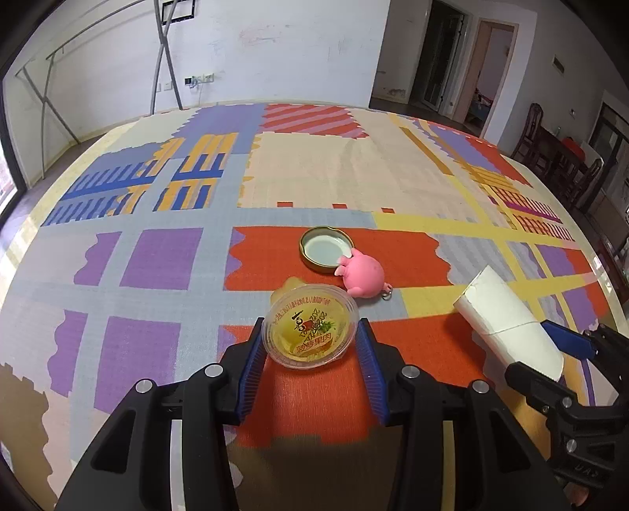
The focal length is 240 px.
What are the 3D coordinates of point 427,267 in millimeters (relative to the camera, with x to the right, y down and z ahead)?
(97, 1, 188)

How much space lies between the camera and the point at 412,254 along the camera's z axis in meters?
0.195

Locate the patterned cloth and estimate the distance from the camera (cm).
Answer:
(157, 256), 16.3 cm

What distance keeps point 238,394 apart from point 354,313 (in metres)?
0.069

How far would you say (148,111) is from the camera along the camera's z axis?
151.3 cm

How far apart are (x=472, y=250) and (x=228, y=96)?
7.416 ft

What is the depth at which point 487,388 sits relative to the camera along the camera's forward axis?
59 mm

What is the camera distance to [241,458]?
0.092 metres

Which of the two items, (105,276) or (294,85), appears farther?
(294,85)

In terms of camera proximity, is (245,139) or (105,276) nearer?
(105,276)

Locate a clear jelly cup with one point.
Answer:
[311, 327]

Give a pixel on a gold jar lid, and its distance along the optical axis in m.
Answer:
(326,254), 0.180 m

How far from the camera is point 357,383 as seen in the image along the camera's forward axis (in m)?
0.126

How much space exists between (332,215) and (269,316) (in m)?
0.133

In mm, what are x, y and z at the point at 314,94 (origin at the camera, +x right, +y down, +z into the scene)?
(15, -1523, 1766)

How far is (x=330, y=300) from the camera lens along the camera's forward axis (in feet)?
0.375

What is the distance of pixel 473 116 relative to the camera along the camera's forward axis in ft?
9.424

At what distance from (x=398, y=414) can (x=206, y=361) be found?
108 millimetres

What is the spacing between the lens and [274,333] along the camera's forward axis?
10.5cm

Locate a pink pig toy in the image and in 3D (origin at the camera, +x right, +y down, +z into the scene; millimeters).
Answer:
[364,275], at (32, 6, 149)

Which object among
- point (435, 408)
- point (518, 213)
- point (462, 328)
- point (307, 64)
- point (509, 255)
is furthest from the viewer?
point (307, 64)
